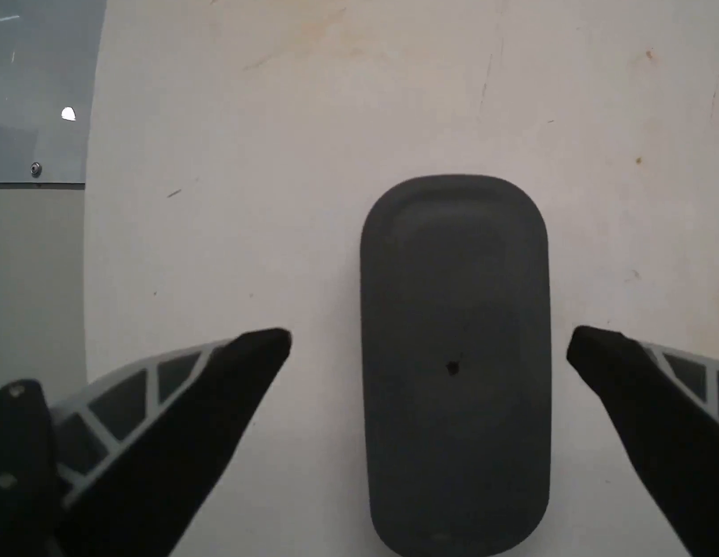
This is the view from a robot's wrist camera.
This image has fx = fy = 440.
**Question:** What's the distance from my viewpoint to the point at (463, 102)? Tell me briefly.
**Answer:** The point at (463, 102) sits 15.1cm from the camera.

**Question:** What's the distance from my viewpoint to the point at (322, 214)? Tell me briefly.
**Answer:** The point at (322, 214) sits 15.8cm from the camera.

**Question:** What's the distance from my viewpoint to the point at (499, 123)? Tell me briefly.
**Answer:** The point at (499, 123) sits 15.2cm from the camera.

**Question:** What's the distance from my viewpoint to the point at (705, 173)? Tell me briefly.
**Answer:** The point at (705, 173) sits 14.8cm from the camera.

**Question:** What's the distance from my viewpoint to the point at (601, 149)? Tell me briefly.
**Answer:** The point at (601, 149) sits 15.1cm from the camera.

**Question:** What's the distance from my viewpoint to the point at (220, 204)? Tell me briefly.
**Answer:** The point at (220, 204) sits 15.9cm from the camera.

